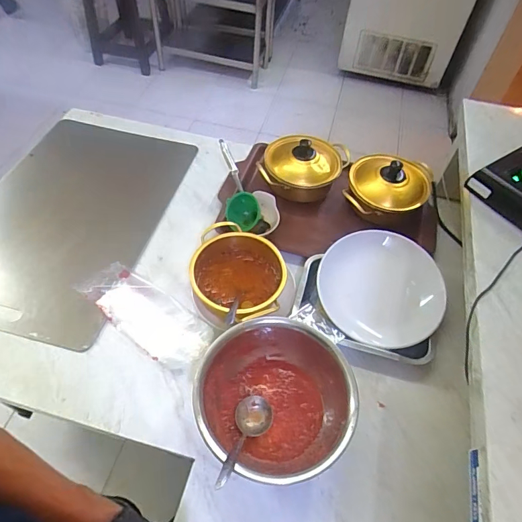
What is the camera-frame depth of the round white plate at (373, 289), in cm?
72.7
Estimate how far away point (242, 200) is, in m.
0.830
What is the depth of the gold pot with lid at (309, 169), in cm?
91.1
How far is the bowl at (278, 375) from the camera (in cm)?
61.3
